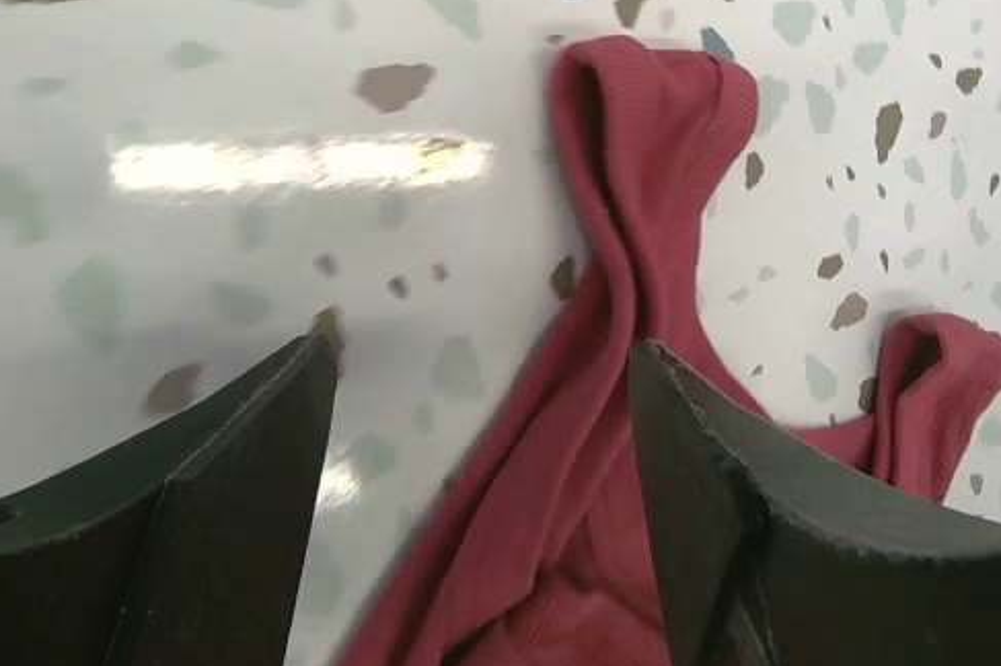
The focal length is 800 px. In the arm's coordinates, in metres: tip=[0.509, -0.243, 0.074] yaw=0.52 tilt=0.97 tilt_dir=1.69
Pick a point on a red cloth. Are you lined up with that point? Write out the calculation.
Red cloth: pixel (521, 605)
Spot straight below the gripper: (369, 323)
Gap right in the picture ≈ 0.033 m
Gap up in the picture ≈ -0.069 m
Picture right, in the arm's axes = (cos(yaw), sin(yaw)) = (cos(0.52), sin(0.52)) = (0.868, 0.497)
Picture up, in the arm's axes = (-sin(yaw), cos(yaw)) = (-0.497, 0.868)
Move = gap right × picture right + gap up × picture up = 0.033 × (0.868, 0.497) + (-0.069) × (-0.497, 0.868) = (0.063, -0.043) m
Goal = tip + move = (0.509, -0.243) + (0.063, -0.043) = (0.572, -0.286) m
Distance to move = √(0.063² + (-0.043)²) = 0.076 m
Lined up (within 0.02 m)? 0.076 ≥ 0.02, so no
